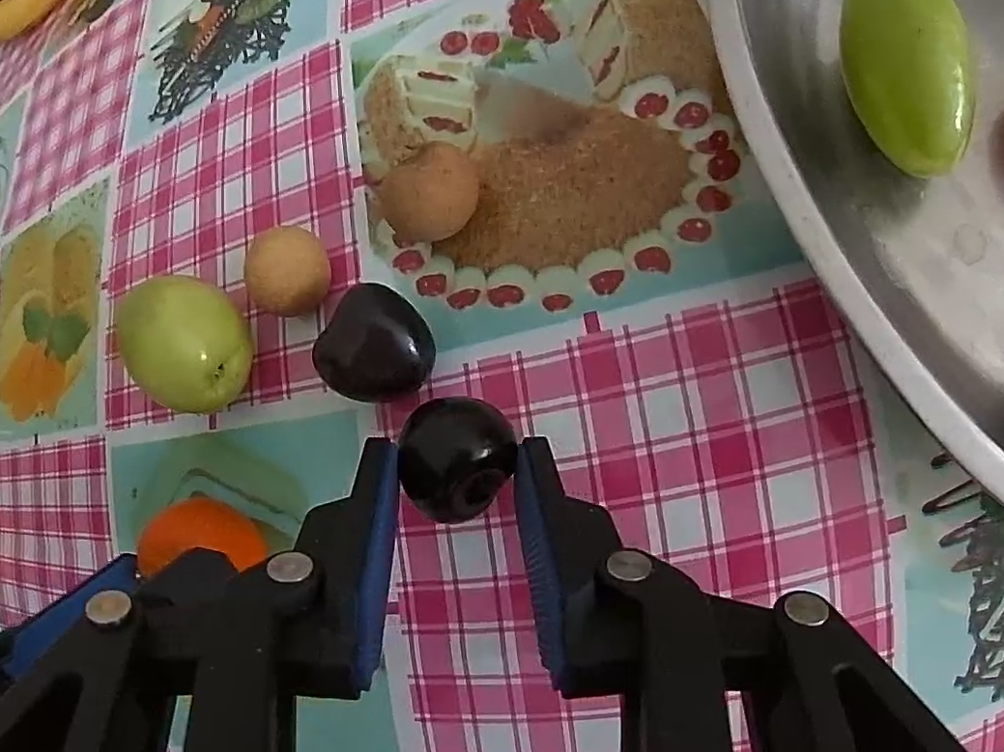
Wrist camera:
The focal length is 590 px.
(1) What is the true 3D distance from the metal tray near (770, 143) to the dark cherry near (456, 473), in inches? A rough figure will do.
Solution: 4 in.
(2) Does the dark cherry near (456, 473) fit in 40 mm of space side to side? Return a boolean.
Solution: True
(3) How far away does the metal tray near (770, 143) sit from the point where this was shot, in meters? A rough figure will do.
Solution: 0.10 m.
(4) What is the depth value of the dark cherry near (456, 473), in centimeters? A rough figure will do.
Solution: 12 cm.
